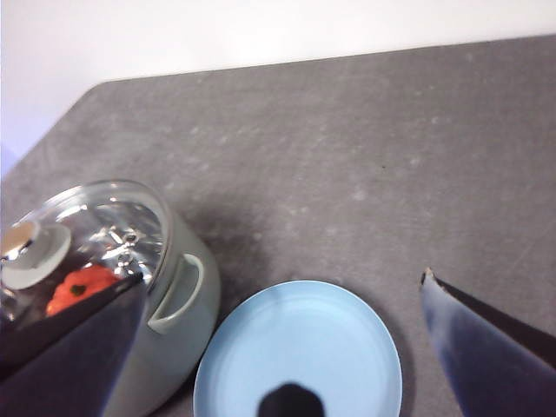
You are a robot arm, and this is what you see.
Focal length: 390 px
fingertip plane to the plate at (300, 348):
21 cm
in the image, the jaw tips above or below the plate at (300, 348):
above
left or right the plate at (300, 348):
right
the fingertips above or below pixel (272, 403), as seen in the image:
above
